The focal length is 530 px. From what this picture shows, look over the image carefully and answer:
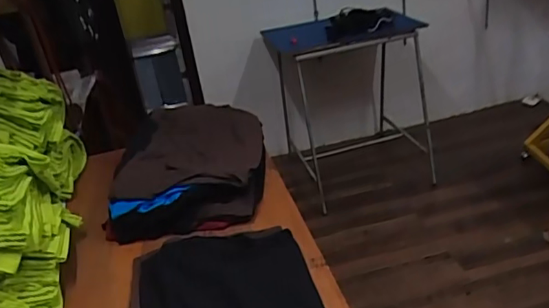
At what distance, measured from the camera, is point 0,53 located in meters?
2.217

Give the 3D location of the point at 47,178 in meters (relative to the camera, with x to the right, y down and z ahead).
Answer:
(-0.506, 0.055, 1.181)

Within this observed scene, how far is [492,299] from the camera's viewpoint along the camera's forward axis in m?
2.091

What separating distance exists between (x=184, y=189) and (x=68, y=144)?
478 millimetres

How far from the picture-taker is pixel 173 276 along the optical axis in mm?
1091

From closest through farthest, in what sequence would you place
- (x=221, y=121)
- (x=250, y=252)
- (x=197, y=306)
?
1. (x=197, y=306)
2. (x=250, y=252)
3. (x=221, y=121)

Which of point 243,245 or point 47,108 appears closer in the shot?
point 243,245

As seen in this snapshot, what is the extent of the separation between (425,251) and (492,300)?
383 millimetres

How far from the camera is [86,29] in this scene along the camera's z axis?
2.198 meters

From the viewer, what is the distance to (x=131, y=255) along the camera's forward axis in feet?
3.955

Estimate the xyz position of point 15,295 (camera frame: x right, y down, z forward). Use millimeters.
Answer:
(-499, 273, 1018)

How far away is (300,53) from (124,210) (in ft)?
5.235

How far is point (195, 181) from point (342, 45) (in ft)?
5.679

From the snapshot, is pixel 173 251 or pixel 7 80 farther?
pixel 7 80

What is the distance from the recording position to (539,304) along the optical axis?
2030 millimetres

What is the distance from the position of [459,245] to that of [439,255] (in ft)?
0.381

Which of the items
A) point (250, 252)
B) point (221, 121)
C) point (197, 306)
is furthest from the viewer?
point (221, 121)

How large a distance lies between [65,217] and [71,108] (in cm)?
74.7

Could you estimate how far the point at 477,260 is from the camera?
7.591ft

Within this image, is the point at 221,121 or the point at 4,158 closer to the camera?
the point at 4,158

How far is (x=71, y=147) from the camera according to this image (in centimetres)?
153.3

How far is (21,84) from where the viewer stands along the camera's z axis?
51.79 inches

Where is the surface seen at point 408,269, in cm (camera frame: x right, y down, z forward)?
(57.7, 50.0, 228.2)
